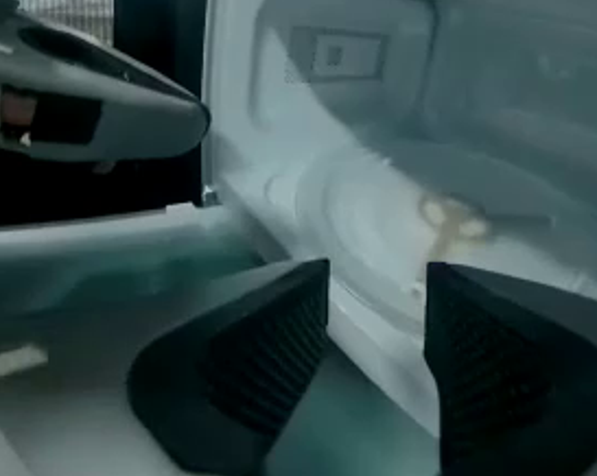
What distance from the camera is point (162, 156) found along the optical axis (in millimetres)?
142

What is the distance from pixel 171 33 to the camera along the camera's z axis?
0.193 metres

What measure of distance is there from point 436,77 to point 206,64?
0.269 m

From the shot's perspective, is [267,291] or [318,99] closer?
[267,291]

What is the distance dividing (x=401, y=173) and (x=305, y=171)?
88 millimetres

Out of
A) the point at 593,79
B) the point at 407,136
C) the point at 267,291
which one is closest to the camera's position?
the point at 267,291

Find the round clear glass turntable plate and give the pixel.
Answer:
[436, 199]

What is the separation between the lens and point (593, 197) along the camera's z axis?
24.2cm

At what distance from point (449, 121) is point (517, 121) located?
8.6cm

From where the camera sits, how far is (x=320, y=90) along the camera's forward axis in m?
0.296

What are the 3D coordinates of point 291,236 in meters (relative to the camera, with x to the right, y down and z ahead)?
(-0.004, -0.001, 0.224)

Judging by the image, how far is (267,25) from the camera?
21.1cm

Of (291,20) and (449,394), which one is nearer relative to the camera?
(449,394)

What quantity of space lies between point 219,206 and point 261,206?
0.179 feet

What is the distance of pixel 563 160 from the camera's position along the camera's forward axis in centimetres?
25.5

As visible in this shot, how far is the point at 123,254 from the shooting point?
26.5 centimetres

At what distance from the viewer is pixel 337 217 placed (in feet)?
0.799

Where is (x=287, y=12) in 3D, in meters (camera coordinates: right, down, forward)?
(-0.015, -0.167, 0.213)
